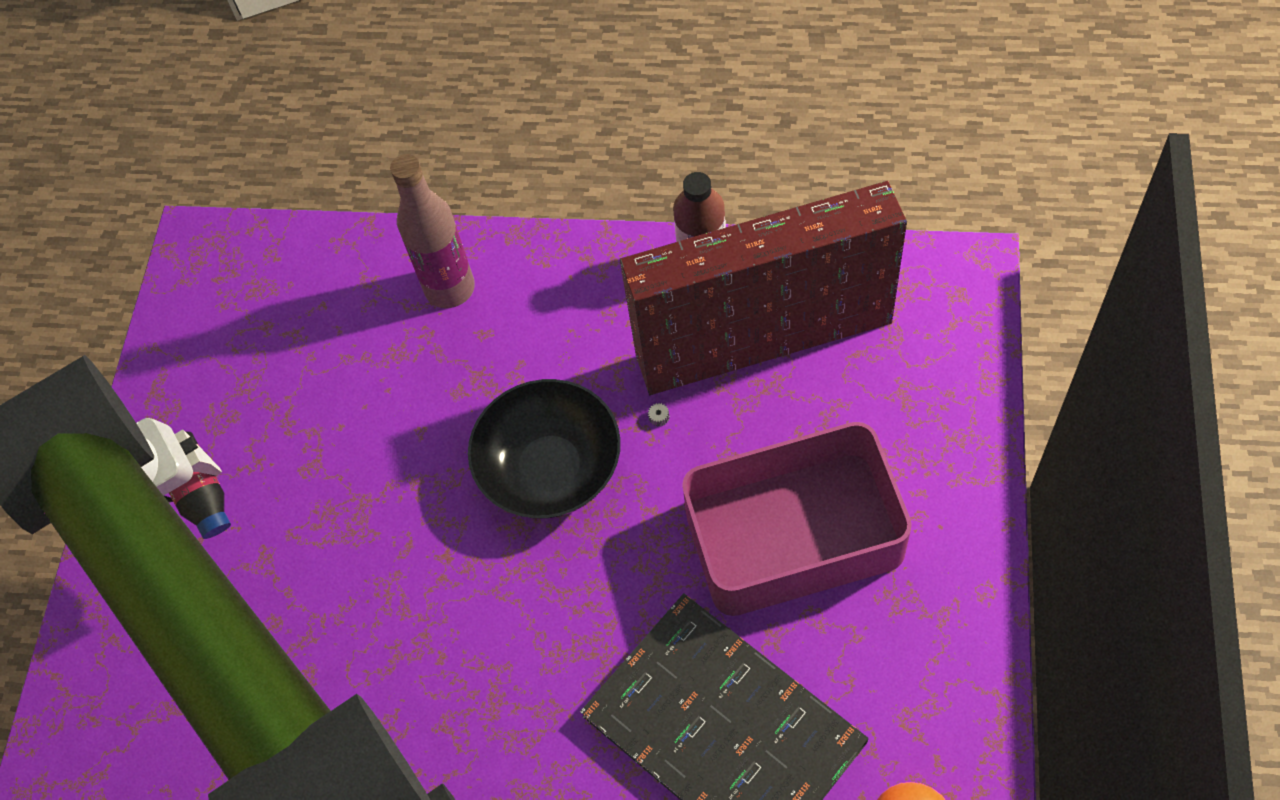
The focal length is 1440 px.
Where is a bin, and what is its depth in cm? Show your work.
Location: (796, 518)
Opposite edges: (776, 444), (819, 591)
Size in pixels = sqrt((819 - 776)^2 + (591 - 444)^2) = 153 px
Actual size ≈ 15.5 cm
Distance from the camera = focal length * actual size / size in pixels = 1440 * 15.5 / 153 = 145.9 cm
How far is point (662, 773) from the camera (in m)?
1.376
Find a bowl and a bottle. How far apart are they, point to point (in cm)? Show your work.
Bowl: pixel (544, 448), depth ≈ 156.2 cm
Bottle: pixel (431, 237), depth ≈ 153.6 cm
Gap in the image plane ≈ 25.5 cm
Depth gap = 156.2 - 153.6 = 2.6 cm
Distance = sqrt(gap in the image plane^2 + depth gap^2) = sqrt(25.5^2 + 2.6^2) = 25.6 cm
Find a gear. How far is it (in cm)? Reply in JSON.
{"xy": [658, 415], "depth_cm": 156.1}
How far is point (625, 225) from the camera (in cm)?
169.3
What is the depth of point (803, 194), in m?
2.561
